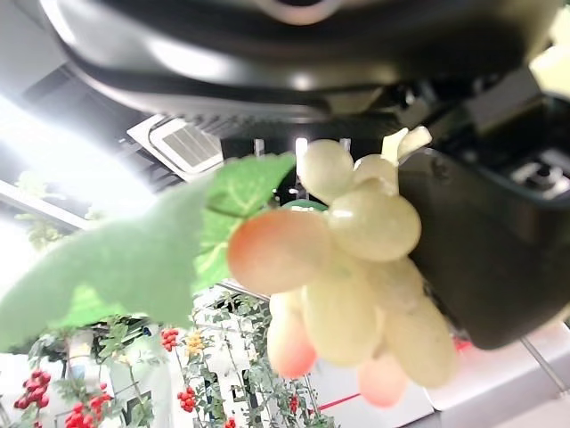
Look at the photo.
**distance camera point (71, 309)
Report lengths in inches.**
2.9 in

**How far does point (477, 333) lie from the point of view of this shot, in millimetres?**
70 mm

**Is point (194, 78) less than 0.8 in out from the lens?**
no

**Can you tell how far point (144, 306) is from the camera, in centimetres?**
7.6 cm

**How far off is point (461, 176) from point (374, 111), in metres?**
0.024 m

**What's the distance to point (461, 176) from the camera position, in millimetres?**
57 mm

